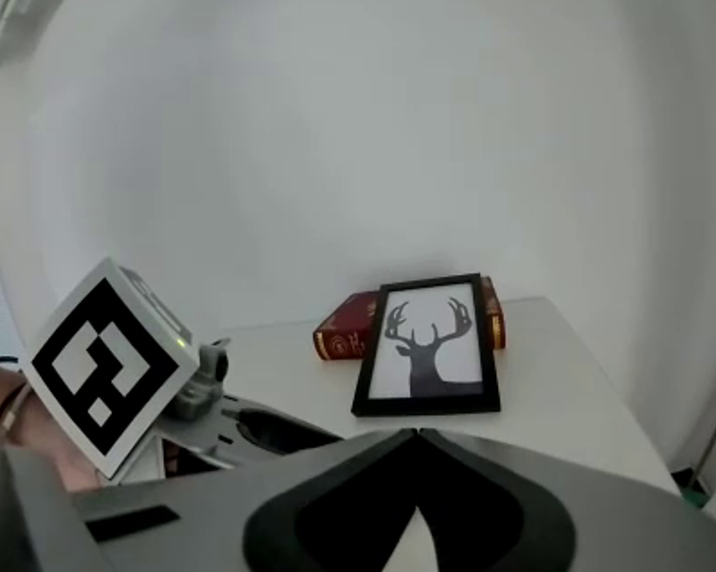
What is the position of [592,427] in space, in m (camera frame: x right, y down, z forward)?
(0.191, 0.121, 0.156)

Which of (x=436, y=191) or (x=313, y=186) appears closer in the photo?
(x=436, y=191)

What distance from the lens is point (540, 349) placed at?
27.8cm

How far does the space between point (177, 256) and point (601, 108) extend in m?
0.990

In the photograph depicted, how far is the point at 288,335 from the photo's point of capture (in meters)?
0.559

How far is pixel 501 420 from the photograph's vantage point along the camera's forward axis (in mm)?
206

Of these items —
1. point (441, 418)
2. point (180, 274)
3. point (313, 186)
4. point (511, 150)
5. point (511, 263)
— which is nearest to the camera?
point (441, 418)

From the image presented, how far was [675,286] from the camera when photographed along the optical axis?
0.987 ft

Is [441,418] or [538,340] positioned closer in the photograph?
[441,418]

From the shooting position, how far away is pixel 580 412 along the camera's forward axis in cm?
17.4

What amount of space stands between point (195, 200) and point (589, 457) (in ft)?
2.682

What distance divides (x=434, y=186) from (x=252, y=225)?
0.385 metres

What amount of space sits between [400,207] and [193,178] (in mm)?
500

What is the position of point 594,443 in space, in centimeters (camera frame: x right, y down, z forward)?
(18.2, 12.8, 14.3)

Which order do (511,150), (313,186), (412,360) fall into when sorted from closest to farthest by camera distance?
(412,360) → (511,150) → (313,186)

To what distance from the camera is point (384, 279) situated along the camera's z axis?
1.701 ft

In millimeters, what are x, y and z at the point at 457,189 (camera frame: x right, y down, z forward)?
(161, -163, 418)

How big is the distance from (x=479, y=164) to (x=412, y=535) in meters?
0.477

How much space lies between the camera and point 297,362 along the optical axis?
1.424ft

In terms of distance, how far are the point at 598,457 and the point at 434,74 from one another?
21.26 inches

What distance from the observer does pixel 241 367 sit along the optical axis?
0.476 meters

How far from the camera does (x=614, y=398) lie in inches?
6.66
